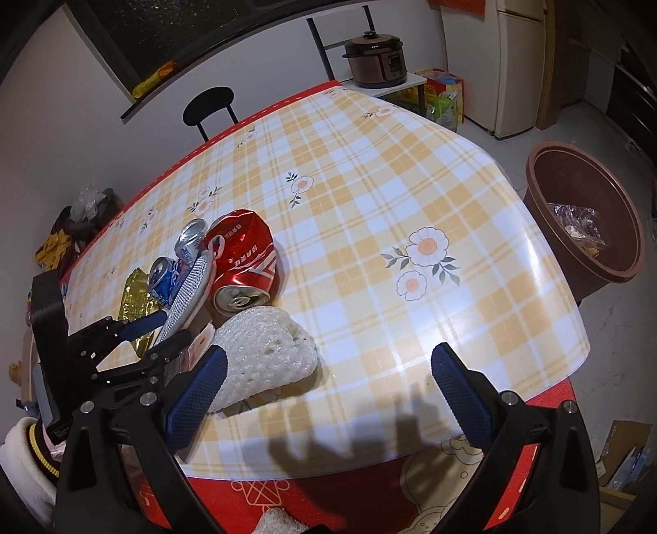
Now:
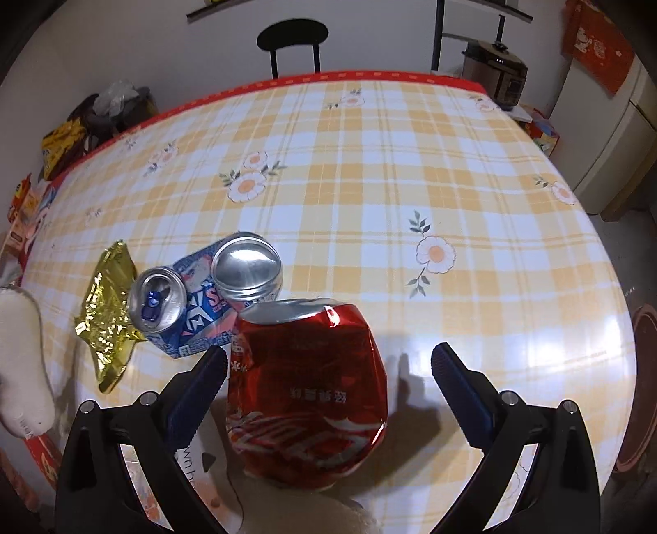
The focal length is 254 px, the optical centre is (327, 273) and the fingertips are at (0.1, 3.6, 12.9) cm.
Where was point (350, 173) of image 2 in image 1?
[253, 174]
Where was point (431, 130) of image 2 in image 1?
[296, 128]
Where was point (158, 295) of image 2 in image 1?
[167, 269]
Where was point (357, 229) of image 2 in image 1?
[260, 195]
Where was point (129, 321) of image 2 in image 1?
[152, 297]
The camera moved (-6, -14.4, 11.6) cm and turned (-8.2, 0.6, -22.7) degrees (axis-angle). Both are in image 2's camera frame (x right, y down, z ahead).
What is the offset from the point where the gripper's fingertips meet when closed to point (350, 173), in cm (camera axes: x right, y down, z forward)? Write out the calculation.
Same point in image 1: (253, 174)
Lens distortion: too large to triangulate
Estimated depth ≈ 21.1 cm
Right of the camera ≈ 2.0 cm
Down from the camera ≈ -8.8 cm
From the fingertips = (right, down, depth) − fingertips = (2.0, -8.8, 21.1) − (0.1, 3.6, 12.9) = (1.9, -12.4, 8.2) cm
Between the fingers? no
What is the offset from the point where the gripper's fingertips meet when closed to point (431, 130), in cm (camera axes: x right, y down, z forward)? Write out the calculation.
Same point in image 1: (296, 128)
Lens distortion: too large to triangulate
Estimated depth ≈ 22.7 cm
Right of the camera ≈ 11.4 cm
Down from the camera ≈ -15.6 cm
From the fingertips = (right, down, depth) − fingertips = (11.4, -15.6, 22.7) − (0.1, 3.6, 12.9) = (11.3, -19.2, 9.8) cm
Between the fingers? no
